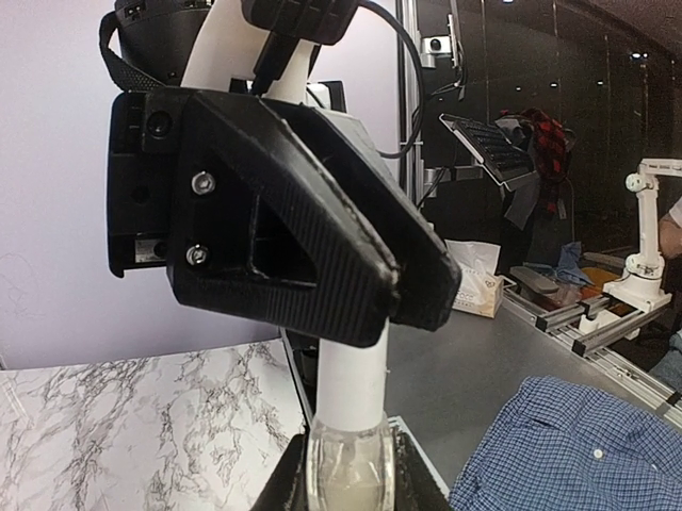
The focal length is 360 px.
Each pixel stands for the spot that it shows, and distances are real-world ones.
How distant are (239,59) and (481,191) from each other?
78.9 cm

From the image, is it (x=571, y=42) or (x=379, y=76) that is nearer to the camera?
(x=379, y=76)

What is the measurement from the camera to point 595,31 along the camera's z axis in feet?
8.064

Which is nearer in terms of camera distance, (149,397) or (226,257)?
(226,257)

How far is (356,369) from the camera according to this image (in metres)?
0.075

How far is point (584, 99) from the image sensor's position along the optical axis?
2.630m

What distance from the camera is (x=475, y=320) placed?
0.728 m

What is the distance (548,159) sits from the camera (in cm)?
122.3

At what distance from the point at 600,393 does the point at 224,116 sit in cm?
57.5

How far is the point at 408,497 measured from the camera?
0.060m

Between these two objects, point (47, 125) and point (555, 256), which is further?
point (555, 256)

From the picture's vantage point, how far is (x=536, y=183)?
127.2cm

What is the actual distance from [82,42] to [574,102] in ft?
11.507

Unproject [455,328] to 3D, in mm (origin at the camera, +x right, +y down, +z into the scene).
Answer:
(220, 135, 704)

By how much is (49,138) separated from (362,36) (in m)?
0.645

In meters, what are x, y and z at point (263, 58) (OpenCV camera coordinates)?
(-0.028, -0.068, 0.104)

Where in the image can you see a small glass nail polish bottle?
(348, 473)

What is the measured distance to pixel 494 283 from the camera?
726 mm
